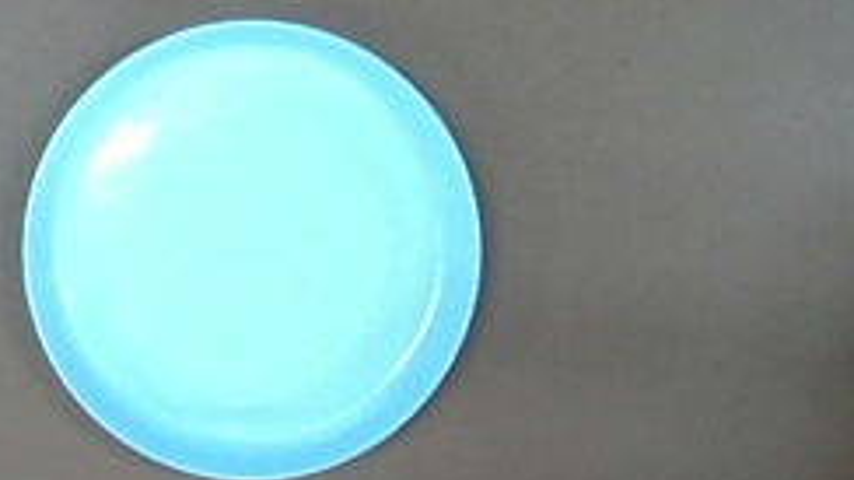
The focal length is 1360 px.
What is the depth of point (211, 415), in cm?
57.5
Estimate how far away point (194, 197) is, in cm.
56.1
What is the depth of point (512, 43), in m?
0.555
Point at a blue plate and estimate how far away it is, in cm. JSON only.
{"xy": [253, 250], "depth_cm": 56.5}
